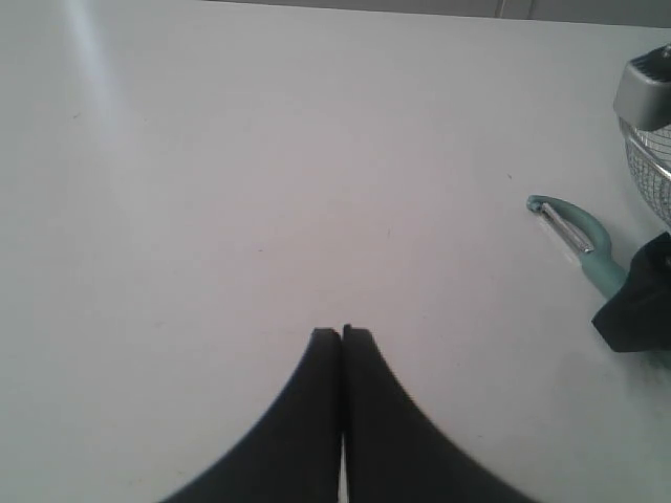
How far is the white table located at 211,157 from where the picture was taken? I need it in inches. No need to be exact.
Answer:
16 inches
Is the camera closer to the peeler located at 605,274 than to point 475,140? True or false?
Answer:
True
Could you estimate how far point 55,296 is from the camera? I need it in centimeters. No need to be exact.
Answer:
29 centimeters
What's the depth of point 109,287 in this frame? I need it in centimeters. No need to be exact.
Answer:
30 centimeters
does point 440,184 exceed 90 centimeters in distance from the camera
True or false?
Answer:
False
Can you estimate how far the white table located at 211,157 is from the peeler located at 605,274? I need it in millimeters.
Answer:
288 millimeters
